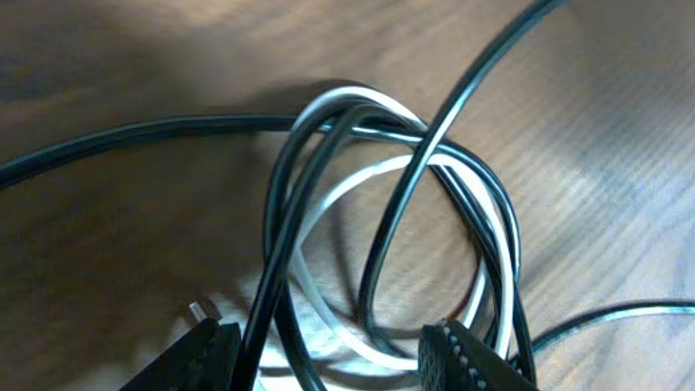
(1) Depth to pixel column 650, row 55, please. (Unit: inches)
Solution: about 8.1 in
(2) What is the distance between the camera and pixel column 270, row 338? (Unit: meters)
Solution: about 0.116 m
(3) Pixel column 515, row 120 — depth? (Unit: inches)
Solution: about 6.4 in
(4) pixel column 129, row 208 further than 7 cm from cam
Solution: yes
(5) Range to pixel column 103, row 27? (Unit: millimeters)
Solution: about 95 mm
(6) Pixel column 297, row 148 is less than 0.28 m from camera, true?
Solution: yes
